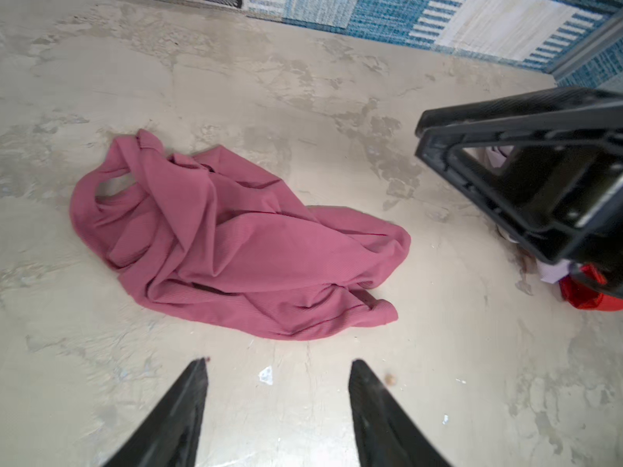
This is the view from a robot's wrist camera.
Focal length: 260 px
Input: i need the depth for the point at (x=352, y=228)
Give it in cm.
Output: 36.9cm.
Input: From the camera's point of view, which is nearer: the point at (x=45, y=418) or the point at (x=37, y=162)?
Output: The point at (x=45, y=418).
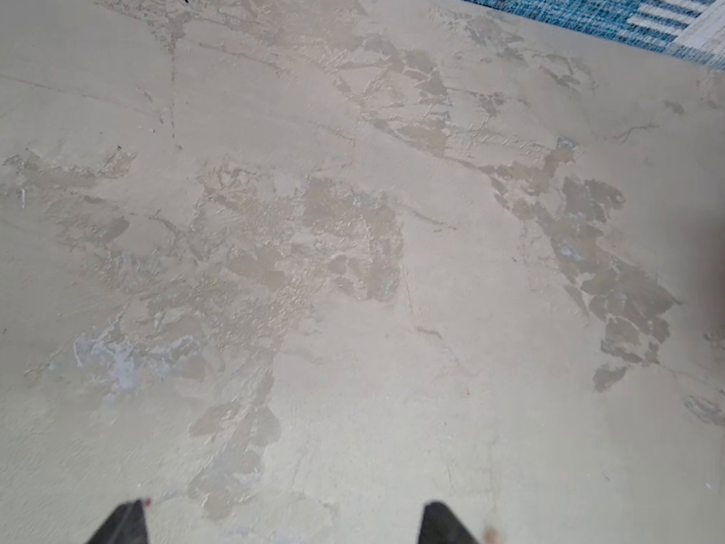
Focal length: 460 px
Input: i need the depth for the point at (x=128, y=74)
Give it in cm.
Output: 29.4cm.
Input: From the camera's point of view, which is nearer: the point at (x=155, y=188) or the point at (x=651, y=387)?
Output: The point at (x=155, y=188).
